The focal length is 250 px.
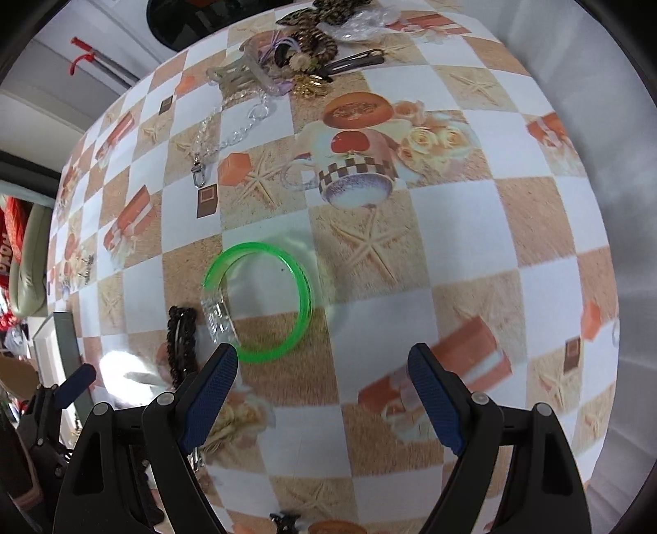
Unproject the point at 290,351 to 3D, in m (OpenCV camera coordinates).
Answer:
(-0.020, 0.045, 0.157)

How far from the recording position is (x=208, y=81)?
0.631ft

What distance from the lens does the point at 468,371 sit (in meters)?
0.133

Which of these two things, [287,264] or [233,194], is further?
[233,194]

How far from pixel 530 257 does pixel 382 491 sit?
197 millimetres

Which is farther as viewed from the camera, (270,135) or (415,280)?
(270,135)

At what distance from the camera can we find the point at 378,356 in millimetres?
146

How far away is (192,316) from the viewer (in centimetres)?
16.8

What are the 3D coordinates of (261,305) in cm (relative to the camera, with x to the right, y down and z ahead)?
(-4.0, 1.6, 16.3)

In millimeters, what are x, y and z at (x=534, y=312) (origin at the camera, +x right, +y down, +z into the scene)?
(143, 21, 125)

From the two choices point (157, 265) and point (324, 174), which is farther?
point (157, 265)

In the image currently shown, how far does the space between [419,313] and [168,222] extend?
20.7 cm

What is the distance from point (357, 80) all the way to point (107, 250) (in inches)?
11.88

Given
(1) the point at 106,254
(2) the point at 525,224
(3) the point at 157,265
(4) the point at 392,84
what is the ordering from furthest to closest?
1. (1) the point at 106,254
2. (3) the point at 157,265
3. (4) the point at 392,84
4. (2) the point at 525,224

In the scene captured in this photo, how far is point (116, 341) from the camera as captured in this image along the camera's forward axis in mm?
194

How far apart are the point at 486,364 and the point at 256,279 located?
0.161 metres

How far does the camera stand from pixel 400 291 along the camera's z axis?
0.146 metres

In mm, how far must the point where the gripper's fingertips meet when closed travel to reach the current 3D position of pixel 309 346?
27

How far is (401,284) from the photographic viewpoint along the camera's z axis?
5.75 inches

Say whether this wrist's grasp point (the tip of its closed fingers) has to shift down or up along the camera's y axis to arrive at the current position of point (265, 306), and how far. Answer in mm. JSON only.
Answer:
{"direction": "up", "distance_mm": 20}

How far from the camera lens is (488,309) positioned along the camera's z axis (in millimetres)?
133

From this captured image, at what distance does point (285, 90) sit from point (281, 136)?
0.177 ft

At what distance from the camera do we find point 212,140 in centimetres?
18.2

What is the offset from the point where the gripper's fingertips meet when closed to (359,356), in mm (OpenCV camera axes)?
(21, 9, 19)

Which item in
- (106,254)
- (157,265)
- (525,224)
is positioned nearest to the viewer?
(525,224)

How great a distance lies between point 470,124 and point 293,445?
0.270 metres

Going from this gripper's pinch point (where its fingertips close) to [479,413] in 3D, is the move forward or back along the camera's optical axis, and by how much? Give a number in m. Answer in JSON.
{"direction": "back", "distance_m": 0.068}
